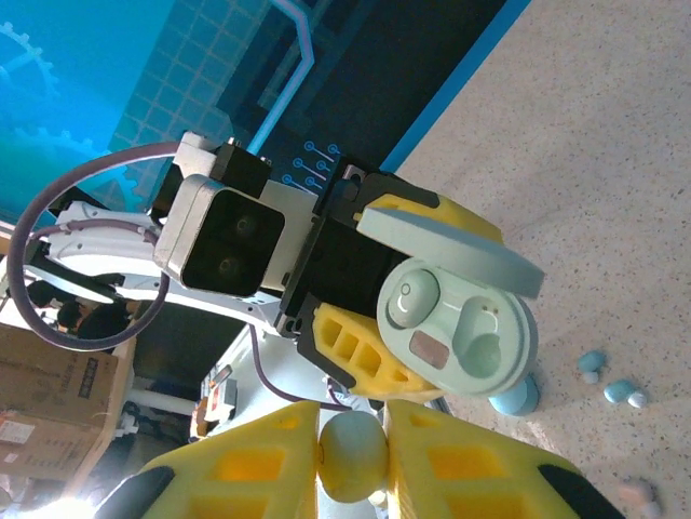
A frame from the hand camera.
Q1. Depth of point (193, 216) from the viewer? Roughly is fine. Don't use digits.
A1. Sixteen centimetres.

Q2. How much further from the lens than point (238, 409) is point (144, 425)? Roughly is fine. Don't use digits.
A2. One hundred eighty centimetres.

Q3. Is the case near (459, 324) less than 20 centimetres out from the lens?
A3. Yes.

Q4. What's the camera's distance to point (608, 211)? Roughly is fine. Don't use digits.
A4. Forty centimetres.

